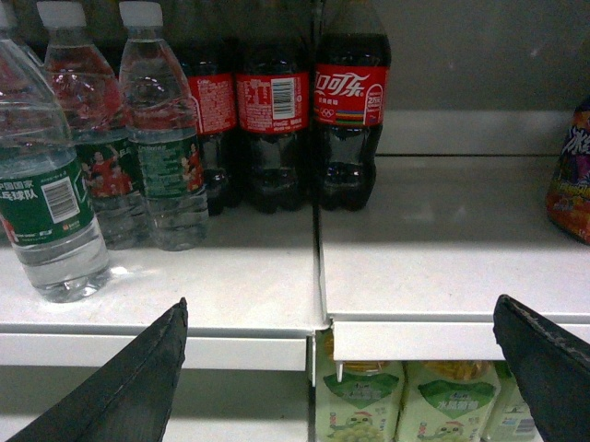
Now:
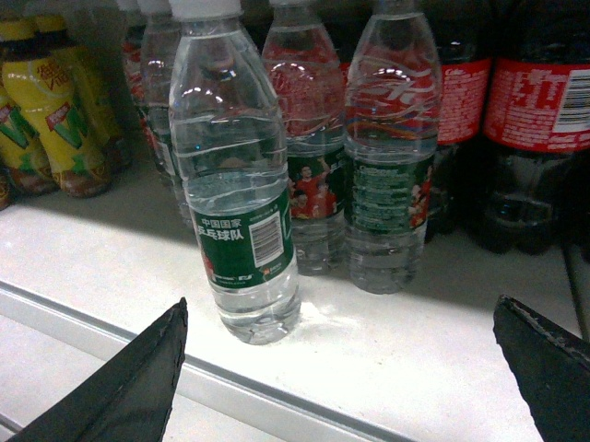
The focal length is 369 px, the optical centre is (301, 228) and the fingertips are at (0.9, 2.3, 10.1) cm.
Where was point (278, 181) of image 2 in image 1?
[64, 153]
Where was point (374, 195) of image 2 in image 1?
[154, 168]
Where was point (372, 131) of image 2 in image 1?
[142, 120]
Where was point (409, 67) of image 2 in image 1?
[160, 75]
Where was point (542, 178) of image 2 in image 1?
[282, 152]
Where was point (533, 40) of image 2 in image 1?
[249, 61]
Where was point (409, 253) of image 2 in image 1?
[195, 214]
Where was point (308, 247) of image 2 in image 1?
[113, 221]
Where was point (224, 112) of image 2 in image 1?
[5, 101]
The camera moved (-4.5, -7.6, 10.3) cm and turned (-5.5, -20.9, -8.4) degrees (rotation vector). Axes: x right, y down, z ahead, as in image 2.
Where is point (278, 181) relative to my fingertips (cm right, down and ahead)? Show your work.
Same point in image 1: (64, 153)
Lens distortion: small
Without the rotation = (64, 153) rotated by (5.5, 20.9, 8.4) degrees = (234, 107)
Parallax in y = 107 − 181 = -74 px
Pixels from centre = 107 − 228 = -121 px
Depth = (focal length × move down − pixels from centre × move ahead) ÷ parallax = (369 × (-7.6) − (-121) × 10.3) ÷ (-74) = (-2804.4 − (-1246.3)) ÷ (-74) = -1558.1 ÷ (-74) = 21.1 cm
Right of the camera = (x − centre x) × depth ÷ focal length = (278 − 301) × 21.1 ÷ 369 = -1.3 cm
Down from the camera = (y − centre y) × depth ÷ focal length = (181 − 228) × 21.1 ÷ 369 = -2.7 cm
Offset = (right, down, depth) − fingertips = (-1.3, -2.7, 21.1) − (0.9, 2.3, 10.1) = (-2.2, -5.0, 11.0) cm
Would closing now pinch that exact spot? no
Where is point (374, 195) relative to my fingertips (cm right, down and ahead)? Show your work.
Same point in image 1: (154, 168)
Lens distortion: small
Without the rotation = (154, 168) rotated by (5.5, 20.9, 8.4) degrees = (306, 126)
Parallax in y = 126 − 195 = -69 px
Pixels from centre = 126 − 228 = -102 px
Depth = (focal length × move down − pixels from centre × move ahead) ÷ parallax = (369 × (-7.6) − (-102) × 10.3) ÷ (-69) = (-2804.4 − (-1050.6)) ÷ (-69) = -1753.8 ÷ (-69) = 25.4 cm
Right of the camera = (x − centre x) × depth ÷ focal length = (374 − 301) × 25.4 ÷ 369 = 5.0 cm
Down from the camera = (y − centre y) × depth ÷ focal length = (195 − 228) × 25.4 ÷ 369 = -2.3 cm
Offset = (right, down, depth) − fingertips = (5.0, -2.3, 25.4) − (0.9, 2.3, 10.1) = (4.1, -4.6, 15.3) cm
Would closing now pinch that exact spot? no
